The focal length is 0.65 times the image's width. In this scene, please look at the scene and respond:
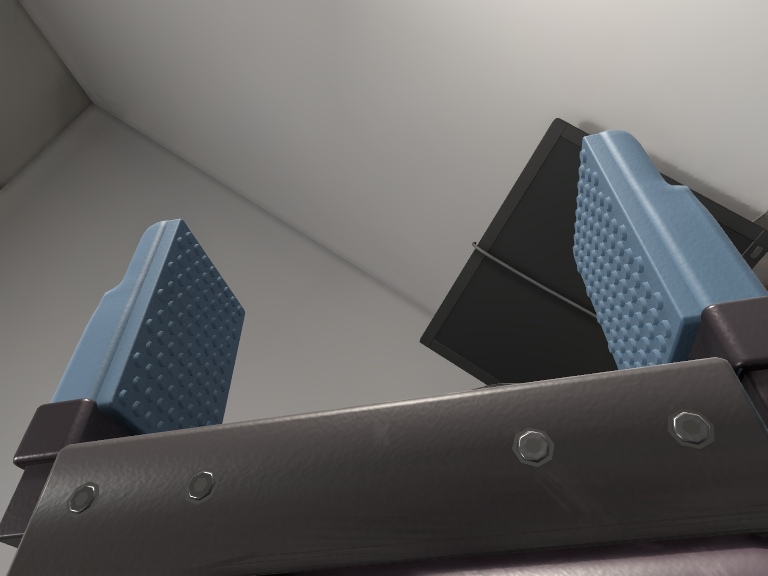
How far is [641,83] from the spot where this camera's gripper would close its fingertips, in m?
0.523

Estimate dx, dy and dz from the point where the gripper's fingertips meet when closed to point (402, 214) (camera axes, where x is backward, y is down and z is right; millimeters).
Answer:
(-956, -146, 39)

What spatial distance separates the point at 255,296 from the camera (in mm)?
1498

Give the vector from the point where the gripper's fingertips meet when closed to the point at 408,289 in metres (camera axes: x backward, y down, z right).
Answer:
(-1.323, 0.018, 0.070)

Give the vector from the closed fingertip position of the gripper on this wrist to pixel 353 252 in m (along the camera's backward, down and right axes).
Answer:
(-1.328, -0.090, -0.089)

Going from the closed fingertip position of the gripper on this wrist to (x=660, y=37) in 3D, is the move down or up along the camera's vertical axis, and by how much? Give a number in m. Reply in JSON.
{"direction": "up", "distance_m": 0.226}

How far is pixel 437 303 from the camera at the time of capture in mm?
1414

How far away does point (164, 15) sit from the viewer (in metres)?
0.964

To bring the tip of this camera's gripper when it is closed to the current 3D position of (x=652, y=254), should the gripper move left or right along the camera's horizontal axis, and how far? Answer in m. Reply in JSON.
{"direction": "right", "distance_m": 0.044}

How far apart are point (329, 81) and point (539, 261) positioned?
0.471 metres

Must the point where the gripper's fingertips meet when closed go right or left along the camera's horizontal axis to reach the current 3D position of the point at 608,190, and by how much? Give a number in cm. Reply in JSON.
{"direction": "right", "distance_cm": 4.3}

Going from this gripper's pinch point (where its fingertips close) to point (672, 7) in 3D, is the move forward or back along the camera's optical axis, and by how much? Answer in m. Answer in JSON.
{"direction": "forward", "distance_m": 0.323}

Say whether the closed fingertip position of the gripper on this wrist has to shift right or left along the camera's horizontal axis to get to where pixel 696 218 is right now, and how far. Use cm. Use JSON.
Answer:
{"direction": "right", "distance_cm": 5.3}

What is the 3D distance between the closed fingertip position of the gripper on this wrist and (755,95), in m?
0.520

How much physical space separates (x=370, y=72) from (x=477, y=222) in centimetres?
33.5

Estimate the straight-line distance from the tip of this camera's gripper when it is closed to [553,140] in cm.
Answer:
52.4

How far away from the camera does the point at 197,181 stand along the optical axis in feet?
5.294

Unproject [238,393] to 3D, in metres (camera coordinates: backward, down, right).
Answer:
(-1.403, 0.294, -0.406)

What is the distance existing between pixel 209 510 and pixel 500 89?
669 mm

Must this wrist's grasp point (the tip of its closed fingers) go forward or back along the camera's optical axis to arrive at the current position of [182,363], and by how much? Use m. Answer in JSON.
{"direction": "back", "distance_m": 0.018}
